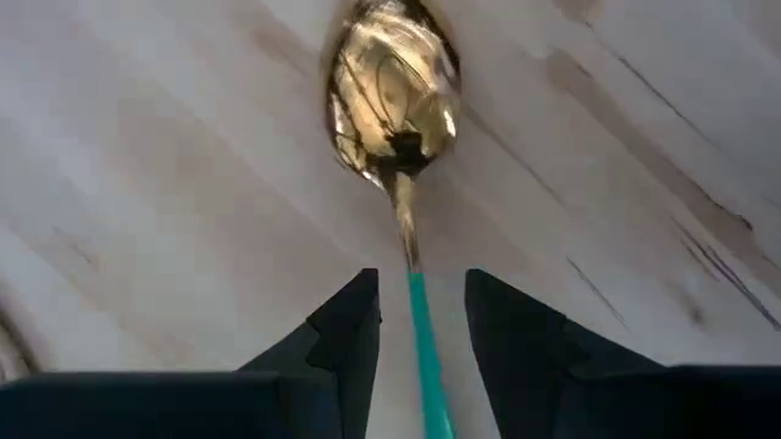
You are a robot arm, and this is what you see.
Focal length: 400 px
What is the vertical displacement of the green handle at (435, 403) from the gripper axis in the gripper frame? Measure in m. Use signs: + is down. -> 0.056
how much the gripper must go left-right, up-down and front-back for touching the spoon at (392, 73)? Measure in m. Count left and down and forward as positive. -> (0.009, -0.055, 0.025)
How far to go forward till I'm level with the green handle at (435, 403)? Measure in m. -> 0.015
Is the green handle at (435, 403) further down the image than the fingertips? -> yes
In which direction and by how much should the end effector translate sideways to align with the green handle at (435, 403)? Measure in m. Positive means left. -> -0.006
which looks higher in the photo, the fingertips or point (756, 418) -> the fingertips
